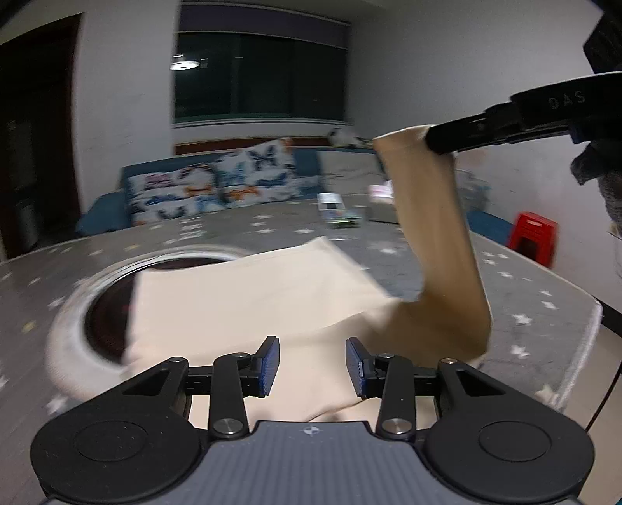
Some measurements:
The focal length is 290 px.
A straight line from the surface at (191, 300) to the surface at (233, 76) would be 296 centimeters long.
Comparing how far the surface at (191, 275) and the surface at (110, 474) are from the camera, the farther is the surface at (191, 275).
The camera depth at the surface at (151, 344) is 24 centimeters.
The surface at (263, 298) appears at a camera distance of 32 centimeters.
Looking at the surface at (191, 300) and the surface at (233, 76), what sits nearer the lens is the surface at (191, 300).
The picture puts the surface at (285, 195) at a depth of 210 centimeters.
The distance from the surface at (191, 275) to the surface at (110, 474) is 35 centimeters.
